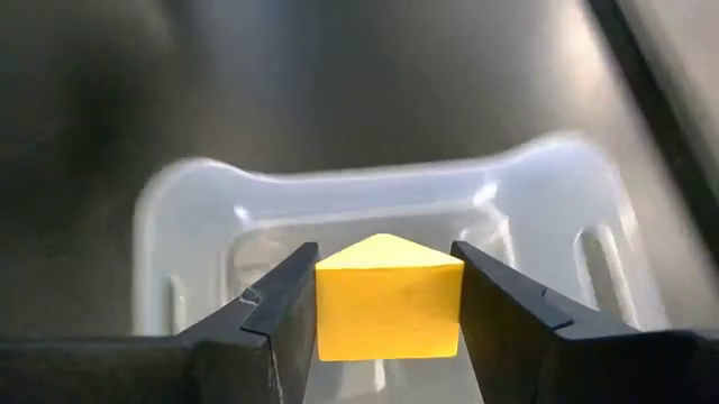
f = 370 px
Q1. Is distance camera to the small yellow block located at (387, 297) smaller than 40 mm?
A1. No.

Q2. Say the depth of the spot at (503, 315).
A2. 73 mm.

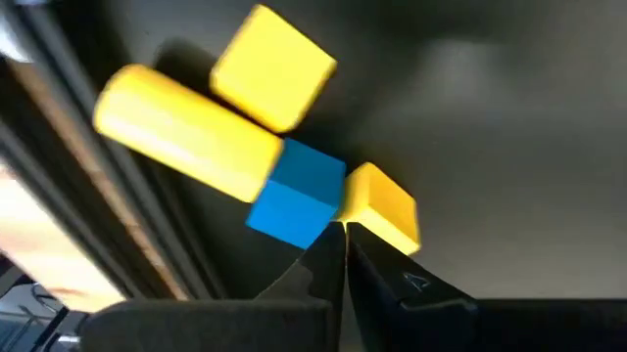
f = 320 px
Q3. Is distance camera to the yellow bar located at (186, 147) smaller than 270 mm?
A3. Yes.

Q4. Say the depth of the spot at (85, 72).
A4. 114 mm.

